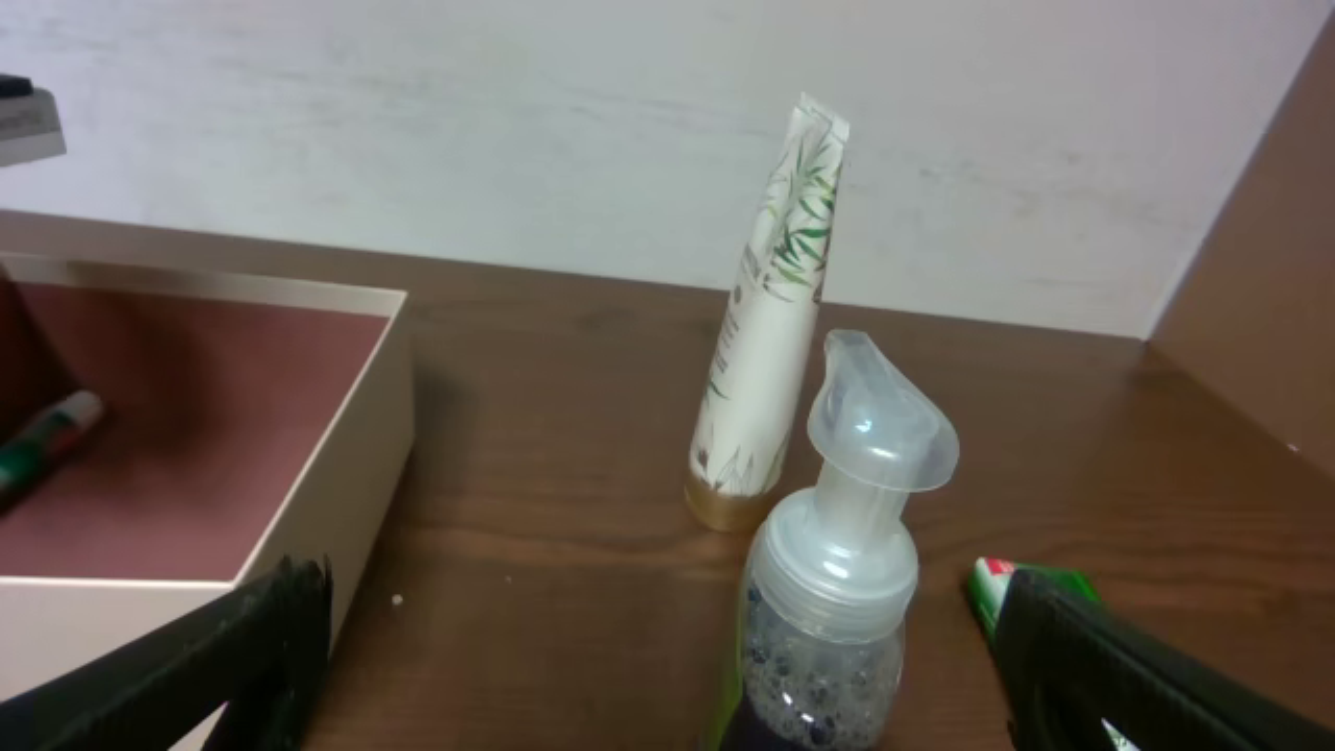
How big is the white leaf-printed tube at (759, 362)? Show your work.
True size: about 20.5 cm
Edge pixels: (719, 527), (821, 108)
Size in pixels = sqrt((821 - 719)^2 + (527 - 108)^2) = 431 px
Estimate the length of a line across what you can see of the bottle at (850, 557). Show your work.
True size: about 4.2 cm
Edge pixels: (757, 533), (916, 575)
Size in pixels = sqrt((916 - 757)^2 + (575 - 533)^2) = 164 px
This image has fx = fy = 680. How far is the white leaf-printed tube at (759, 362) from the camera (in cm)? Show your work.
Depth = focal length * true size / size in pixels = 680 * 20.5 / 431 = 32.3 cm
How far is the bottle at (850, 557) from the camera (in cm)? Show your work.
Depth = focal length * true size / size in pixels = 680 * 4.2 / 164 = 17.4 cm
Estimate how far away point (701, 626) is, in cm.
29.9
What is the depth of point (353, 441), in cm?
26.5
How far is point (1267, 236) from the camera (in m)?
0.563
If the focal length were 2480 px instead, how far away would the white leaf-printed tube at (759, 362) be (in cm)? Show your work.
Depth = focal length * true size / size in pixels = 2480 * 20.5 / 431 = 118.0 cm
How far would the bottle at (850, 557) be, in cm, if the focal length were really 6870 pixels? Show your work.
Depth = focal length * true size / size in pixels = 6870 * 4.2 / 164 = 175.9 cm
